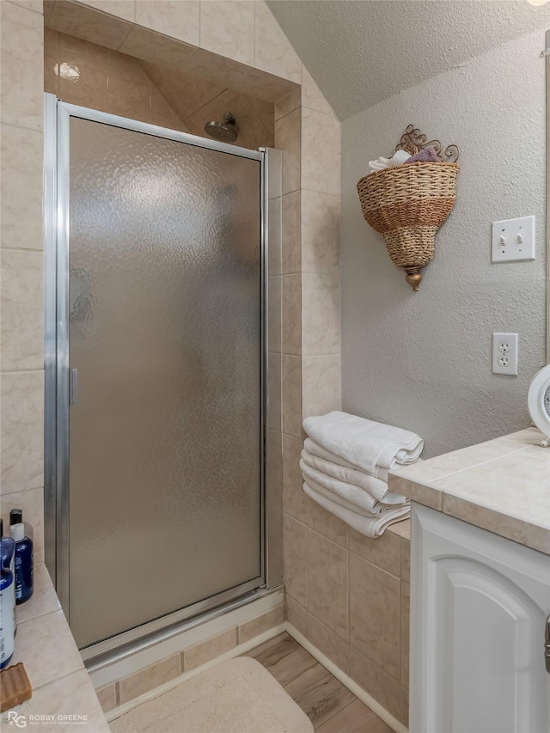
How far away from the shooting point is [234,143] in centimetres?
206

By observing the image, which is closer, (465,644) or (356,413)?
(465,644)

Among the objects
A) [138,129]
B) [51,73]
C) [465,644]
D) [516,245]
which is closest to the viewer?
[465,644]

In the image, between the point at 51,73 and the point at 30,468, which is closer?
the point at 30,468

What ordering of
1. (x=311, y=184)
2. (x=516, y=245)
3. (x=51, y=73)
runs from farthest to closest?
(x=51, y=73)
(x=311, y=184)
(x=516, y=245)

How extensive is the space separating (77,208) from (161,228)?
259mm

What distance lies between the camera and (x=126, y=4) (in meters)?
1.30

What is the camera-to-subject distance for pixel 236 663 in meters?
1.61

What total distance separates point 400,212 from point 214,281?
0.66m

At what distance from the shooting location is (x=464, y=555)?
752mm

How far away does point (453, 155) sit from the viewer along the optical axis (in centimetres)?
133

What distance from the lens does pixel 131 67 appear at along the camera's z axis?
2.14 meters

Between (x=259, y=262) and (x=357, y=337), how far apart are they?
0.47 meters

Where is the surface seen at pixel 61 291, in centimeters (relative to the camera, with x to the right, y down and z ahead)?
(-61, -21, 129)

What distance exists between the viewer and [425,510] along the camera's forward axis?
2.69 ft

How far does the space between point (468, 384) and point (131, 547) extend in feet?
3.83

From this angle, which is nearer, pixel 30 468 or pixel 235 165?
pixel 30 468

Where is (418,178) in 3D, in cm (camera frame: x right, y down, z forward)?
(39, -51, 124)

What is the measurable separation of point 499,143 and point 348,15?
65 cm

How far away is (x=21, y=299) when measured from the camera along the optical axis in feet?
3.93

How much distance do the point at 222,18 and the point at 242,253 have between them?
0.74 metres

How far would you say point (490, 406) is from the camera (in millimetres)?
1273

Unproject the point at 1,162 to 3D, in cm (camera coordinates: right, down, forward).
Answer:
(-70, -52, 116)
